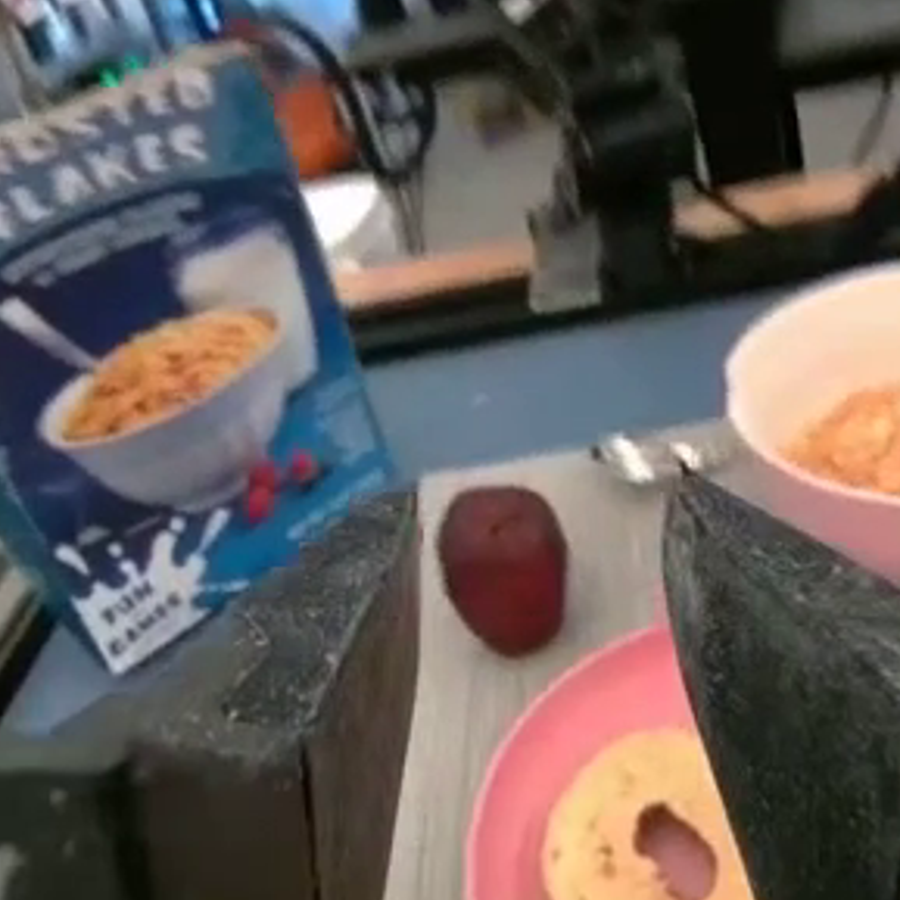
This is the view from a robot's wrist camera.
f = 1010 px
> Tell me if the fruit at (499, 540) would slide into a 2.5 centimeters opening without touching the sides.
no
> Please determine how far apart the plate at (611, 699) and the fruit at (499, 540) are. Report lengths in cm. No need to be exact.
It comes to 8 centimeters.
